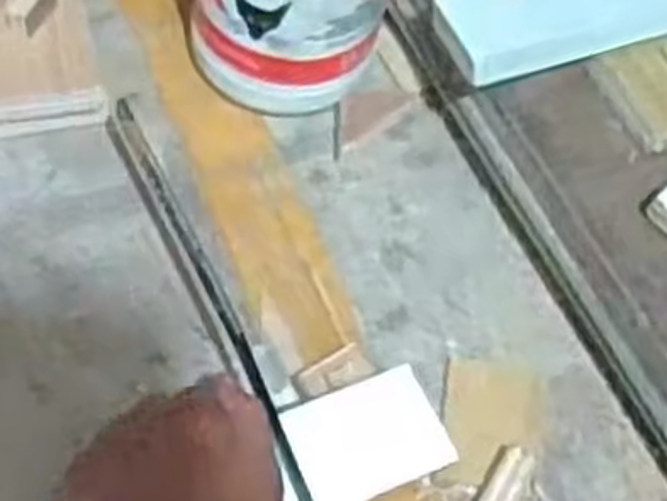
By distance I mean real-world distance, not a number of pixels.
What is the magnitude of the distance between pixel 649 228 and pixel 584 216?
2.8cm

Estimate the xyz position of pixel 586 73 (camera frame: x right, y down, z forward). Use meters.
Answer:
(0.121, -0.085, 0.570)

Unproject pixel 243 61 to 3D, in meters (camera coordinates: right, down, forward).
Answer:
(-0.045, -0.093, 0.570)

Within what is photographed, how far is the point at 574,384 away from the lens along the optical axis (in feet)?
1.82

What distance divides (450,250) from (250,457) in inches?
7.31

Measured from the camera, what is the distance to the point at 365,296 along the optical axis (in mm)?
562

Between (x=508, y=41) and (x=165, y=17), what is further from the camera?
(x=165, y=17)

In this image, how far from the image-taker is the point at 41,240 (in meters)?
0.55

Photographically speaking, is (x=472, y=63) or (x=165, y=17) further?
(x=165, y=17)

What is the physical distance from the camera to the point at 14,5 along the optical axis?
1.852 feet

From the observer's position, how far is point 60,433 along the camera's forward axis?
502mm

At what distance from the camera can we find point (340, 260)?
0.57 m

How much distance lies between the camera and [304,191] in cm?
58.7

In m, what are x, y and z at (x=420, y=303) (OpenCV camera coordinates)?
(0.041, 0.025, 0.565)

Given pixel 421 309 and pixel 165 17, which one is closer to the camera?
pixel 421 309

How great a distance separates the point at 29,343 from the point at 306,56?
0.19 m

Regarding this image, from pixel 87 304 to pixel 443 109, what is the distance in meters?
0.21

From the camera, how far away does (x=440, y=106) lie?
61.6 centimetres

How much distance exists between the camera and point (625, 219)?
53.4cm

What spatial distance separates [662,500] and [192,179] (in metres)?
0.26

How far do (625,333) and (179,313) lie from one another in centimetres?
20.1
